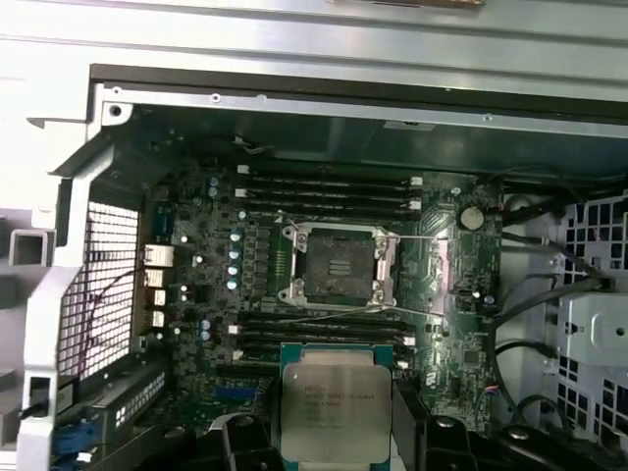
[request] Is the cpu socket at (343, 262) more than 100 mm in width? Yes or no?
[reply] No.
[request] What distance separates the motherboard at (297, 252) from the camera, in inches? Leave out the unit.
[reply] 13.5
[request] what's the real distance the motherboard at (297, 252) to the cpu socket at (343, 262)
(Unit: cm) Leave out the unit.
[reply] 4.1
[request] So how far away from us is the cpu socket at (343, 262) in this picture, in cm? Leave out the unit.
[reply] 34.2
